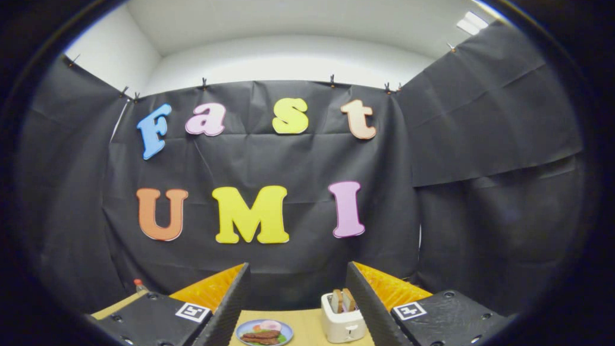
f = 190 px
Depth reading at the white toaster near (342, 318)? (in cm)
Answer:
37.8 centimeters.
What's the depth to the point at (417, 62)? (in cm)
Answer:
119.7 centimeters.
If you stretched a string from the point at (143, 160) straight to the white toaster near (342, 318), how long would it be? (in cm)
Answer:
115.9 centimeters.
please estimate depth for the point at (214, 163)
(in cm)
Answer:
78.4 centimeters.
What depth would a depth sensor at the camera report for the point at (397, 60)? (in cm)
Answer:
115.0 centimeters.
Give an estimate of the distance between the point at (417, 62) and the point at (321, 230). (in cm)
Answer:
174.9 centimeters.
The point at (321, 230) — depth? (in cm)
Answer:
80.6 centimeters.
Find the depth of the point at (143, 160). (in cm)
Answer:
71.3 centimeters.
